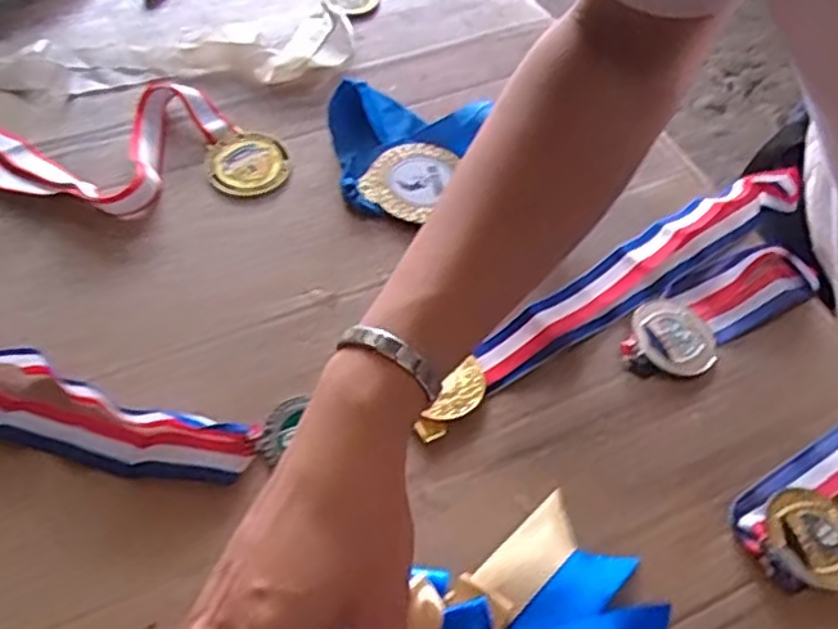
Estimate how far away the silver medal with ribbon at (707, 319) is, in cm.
46.6
